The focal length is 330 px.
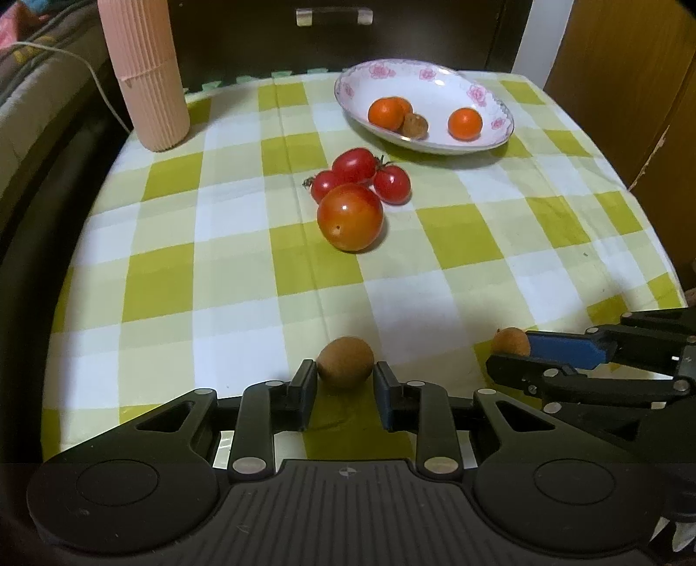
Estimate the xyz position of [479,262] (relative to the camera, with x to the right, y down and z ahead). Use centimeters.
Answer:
(9.3, -2.3, 21.6)

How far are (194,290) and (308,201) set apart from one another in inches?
4.07

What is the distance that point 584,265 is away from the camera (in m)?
0.220

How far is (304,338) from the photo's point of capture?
181 millimetres

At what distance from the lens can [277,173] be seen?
245mm

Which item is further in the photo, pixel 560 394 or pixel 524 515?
pixel 560 394

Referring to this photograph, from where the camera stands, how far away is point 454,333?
189mm

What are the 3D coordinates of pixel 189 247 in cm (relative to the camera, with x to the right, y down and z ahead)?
(-10.9, -3.2, 20.5)

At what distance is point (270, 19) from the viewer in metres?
0.267

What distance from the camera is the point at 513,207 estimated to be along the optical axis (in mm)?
244

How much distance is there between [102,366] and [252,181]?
0.578 ft

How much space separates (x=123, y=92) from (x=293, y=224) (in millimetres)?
201

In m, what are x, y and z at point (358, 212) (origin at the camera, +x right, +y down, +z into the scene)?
(0.007, -0.048, 0.187)

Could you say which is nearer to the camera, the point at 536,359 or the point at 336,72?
the point at 536,359

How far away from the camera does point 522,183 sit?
260mm

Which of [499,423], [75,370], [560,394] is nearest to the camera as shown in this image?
[499,423]

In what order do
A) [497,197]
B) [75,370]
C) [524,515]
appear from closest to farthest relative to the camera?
1. [524,515]
2. [75,370]
3. [497,197]

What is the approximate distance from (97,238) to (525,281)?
0.334 m

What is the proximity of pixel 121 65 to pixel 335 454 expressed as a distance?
317mm

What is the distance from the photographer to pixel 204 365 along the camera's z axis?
0.551ft

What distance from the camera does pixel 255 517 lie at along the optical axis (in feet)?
0.152

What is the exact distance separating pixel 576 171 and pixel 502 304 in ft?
0.723

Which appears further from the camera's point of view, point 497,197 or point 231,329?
point 497,197
